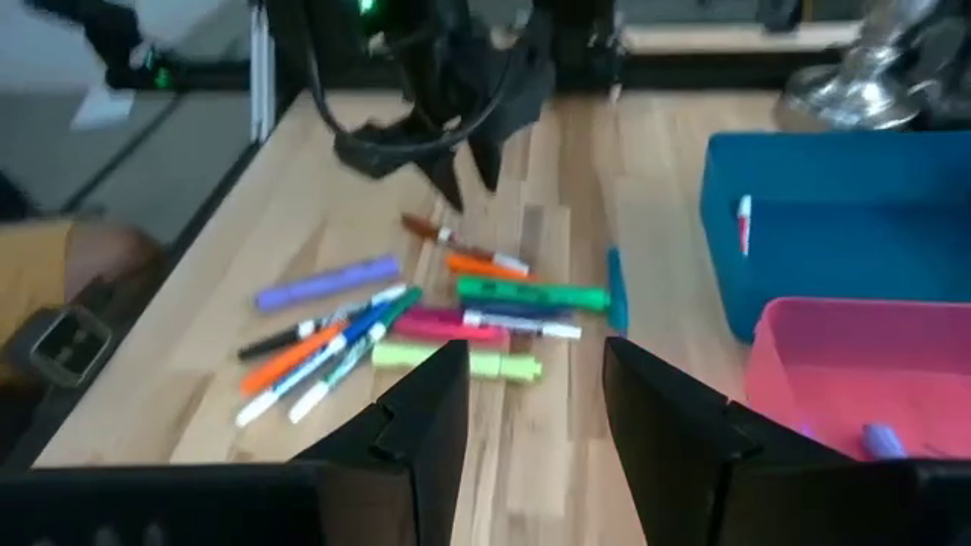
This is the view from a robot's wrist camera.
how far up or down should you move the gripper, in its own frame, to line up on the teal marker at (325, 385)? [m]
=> 0.143 meters down
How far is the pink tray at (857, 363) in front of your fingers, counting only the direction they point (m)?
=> 0.197 meters
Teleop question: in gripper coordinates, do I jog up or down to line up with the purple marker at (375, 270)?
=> down
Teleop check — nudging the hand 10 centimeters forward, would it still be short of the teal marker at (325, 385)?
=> yes
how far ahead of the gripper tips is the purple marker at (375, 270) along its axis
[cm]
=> 29.4 centimeters
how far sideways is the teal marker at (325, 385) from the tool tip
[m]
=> 0.132 meters to the left
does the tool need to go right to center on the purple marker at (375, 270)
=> no
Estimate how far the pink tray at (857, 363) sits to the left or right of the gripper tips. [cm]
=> 23.9 centimeters to the right
